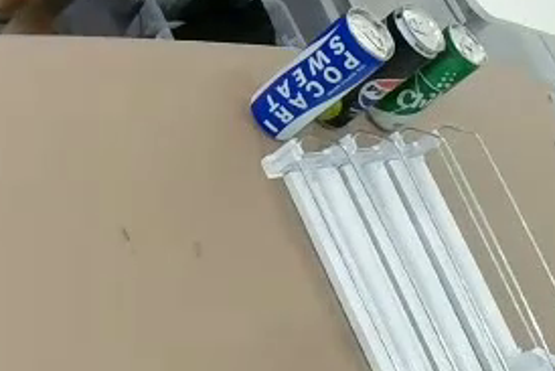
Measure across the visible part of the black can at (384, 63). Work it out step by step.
Actual span ≈ 14.4 cm
Endpoints: (323, 125), (431, 17)
Span in the image = √((431 − 323)² + (125 − 17)²) = 153 px
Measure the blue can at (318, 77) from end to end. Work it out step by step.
Actual span ≈ 13.4 cm
Endpoints: (262, 126), (382, 23)
Span in the image = √((382 − 262)² + (126 − 23)²) = 158 px
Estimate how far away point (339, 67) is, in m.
0.57
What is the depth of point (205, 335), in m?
0.49
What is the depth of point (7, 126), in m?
0.43
